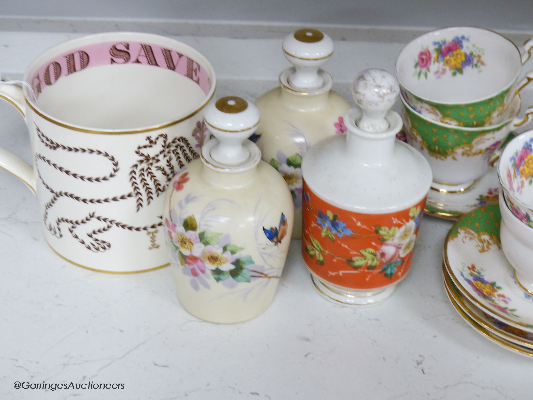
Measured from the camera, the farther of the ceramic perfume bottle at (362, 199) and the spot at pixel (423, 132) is the spot at pixel (423, 132).
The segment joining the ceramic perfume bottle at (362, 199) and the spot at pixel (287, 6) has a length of 203 mm.
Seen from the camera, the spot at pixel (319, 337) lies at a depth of 493 mm.
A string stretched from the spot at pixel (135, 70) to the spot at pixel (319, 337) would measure 189 mm.
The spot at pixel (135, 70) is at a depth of 554 mm.
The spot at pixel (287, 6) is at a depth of 622 mm.
